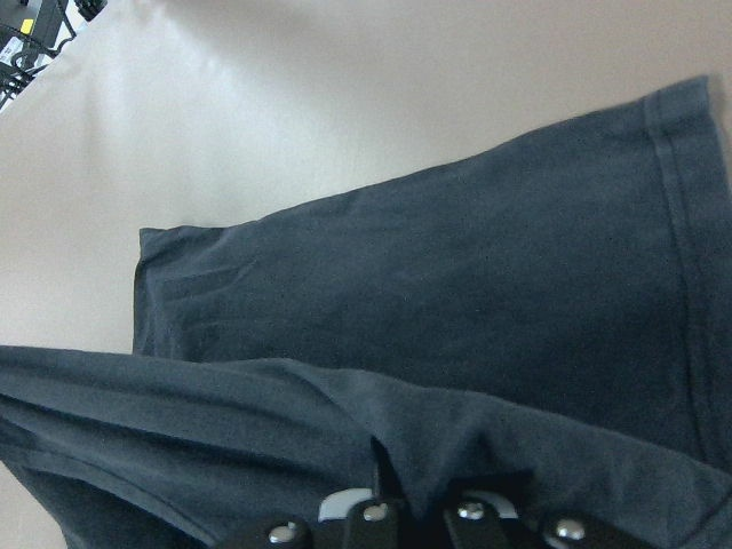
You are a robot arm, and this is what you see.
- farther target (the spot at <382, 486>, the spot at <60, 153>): spot at <60, 153>
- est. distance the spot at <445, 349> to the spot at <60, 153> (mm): 529
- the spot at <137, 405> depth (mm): 224
